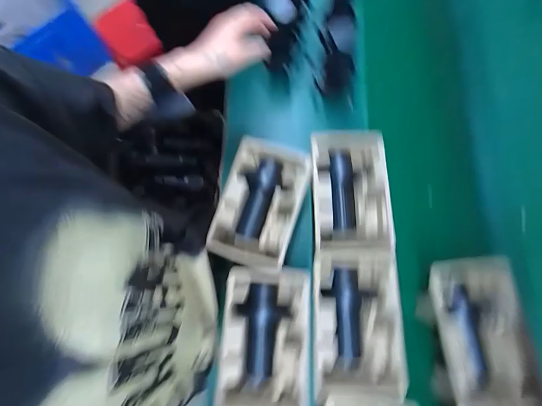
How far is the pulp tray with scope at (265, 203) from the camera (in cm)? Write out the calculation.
Endpoints: (279, 144), (239, 264)
Physical span ~ 25.1 cm
Apparent span = sqrt((279 - 239)**2 + (264 - 144)**2) = 126 px
Focal length ~ 290 px
Depth = focal length * physical span / apparent span = 290 * 25.1 / 126 = 57.8 cm
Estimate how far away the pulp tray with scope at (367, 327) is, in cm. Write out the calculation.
Endpoints: (364, 248), (367, 404)
Physical span ~ 26.8 cm
Apparent span = sqrt((367 - 364)**2 + (404 - 248)**2) = 156 px
Depth = focal length * physical span / apparent span = 290 * 26.8 / 156 = 49.8 cm
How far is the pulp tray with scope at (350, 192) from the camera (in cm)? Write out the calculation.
Endpoints: (353, 130), (358, 248)
Physical span ~ 22.5 cm
Apparent span = sqrt((358 - 353)**2 + (248 - 130)**2) = 118 px
Depth = focal length * physical span / apparent span = 290 * 22.5 / 118 = 55.3 cm
